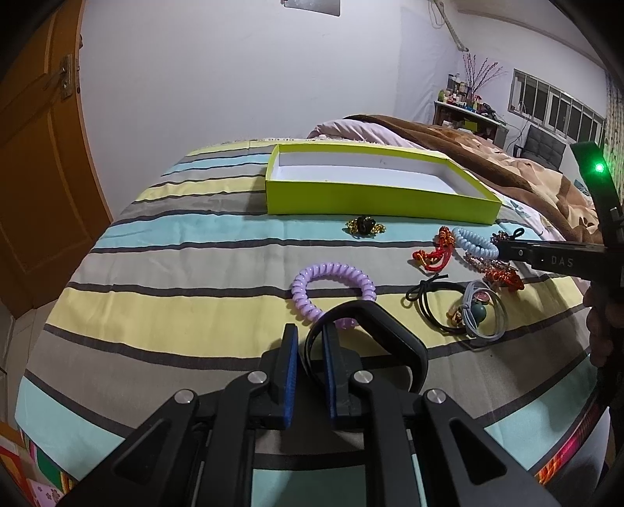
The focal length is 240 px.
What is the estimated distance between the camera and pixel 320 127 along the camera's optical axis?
710 millimetres

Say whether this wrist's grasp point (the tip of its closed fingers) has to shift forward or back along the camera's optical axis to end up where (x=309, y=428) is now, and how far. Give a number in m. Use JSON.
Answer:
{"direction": "back", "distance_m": 0.038}

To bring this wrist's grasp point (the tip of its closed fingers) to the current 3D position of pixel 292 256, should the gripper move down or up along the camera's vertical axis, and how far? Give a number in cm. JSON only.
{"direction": "up", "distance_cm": 4.4}

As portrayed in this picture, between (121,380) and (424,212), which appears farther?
(424,212)

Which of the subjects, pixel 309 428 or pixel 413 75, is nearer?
pixel 309 428

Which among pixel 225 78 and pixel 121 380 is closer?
pixel 121 380

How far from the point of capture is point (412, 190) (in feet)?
0.687

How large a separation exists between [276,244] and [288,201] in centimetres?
5.1

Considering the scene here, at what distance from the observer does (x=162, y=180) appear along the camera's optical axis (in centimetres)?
30.7

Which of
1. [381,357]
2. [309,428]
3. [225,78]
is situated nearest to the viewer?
[309,428]

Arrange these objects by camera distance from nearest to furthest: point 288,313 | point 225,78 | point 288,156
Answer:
point 288,313, point 288,156, point 225,78

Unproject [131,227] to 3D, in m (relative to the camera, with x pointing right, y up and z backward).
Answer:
(-0.195, 0.045, -0.210)

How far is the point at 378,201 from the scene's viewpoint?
0.218 meters

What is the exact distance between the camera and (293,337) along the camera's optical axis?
10.6 cm

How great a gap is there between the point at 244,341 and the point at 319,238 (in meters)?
0.106

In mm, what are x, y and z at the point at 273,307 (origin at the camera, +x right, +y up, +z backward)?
(-21, -25, -146)

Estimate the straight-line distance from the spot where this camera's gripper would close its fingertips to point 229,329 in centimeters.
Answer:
4.6

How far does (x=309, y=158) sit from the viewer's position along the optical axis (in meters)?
0.323

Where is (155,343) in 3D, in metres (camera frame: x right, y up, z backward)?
(-0.093, -0.046, -0.120)

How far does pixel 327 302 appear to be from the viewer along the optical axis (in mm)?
151

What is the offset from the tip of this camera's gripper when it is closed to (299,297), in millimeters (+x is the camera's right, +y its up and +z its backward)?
(-5, 17, -16)

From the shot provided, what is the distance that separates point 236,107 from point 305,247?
1.228m

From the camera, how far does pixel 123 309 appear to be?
0.440 ft

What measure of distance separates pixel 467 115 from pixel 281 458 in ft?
9.092

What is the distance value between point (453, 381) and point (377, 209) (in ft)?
0.557

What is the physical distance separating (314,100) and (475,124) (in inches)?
67.89

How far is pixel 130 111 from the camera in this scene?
71.6 centimetres
